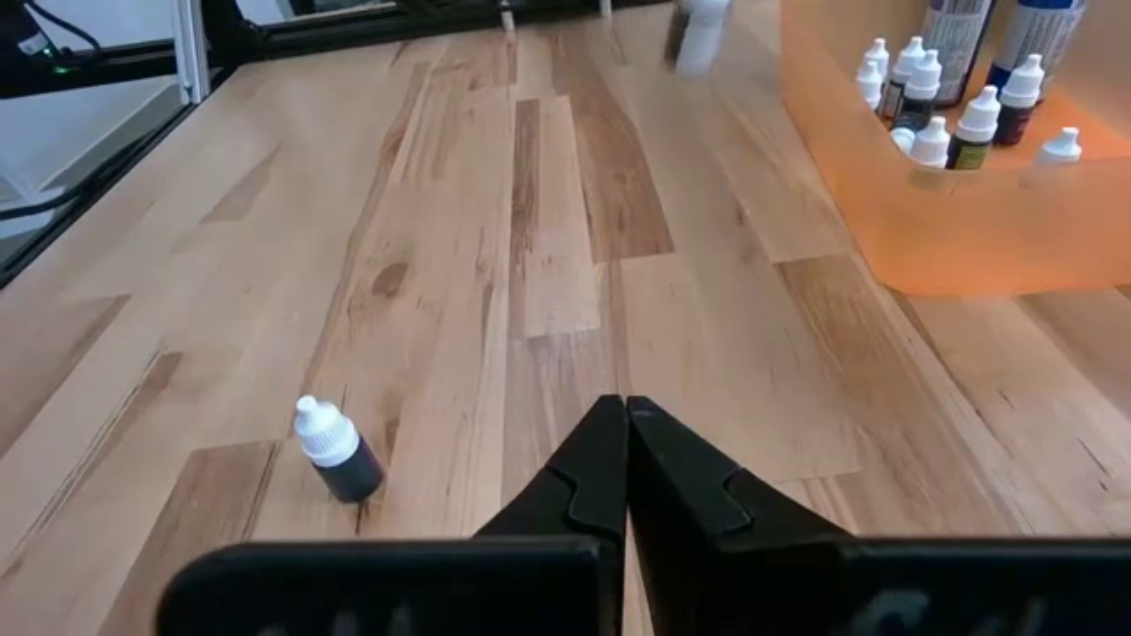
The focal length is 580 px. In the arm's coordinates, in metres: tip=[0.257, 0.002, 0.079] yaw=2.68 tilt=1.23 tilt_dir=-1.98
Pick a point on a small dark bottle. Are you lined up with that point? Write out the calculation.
Small dark bottle: at (336, 449)
Where the gripper would land, going straight down: (648, 621)
Error right in the image ≈ -0.099 m
Error up in the image ≈ 0.048 m
Image right, in the arm's axes = (cos(yaw), sin(yaw)) = (cos(2.68), sin(2.68)) = (-0.895, 0.445)
Image up, in the arm's axes = (-sin(yaw), cos(yaw)) = (-0.445, -0.895)
Move = error right * image right + error up * image up = -0.099 * (-0.895, 0.445) + 0.048 * (-0.445, -0.895) = (0.067, -0.087) m
Target = tip + move = (0.257, 0.002) + (0.067, -0.087) = (0.324, -0.085) m
Distance to move = sqrt(0.067^2 + (-0.087)^2) = 0.110 m
Lined up (within 0.02 m)? 0.110 >= 0.02, so no
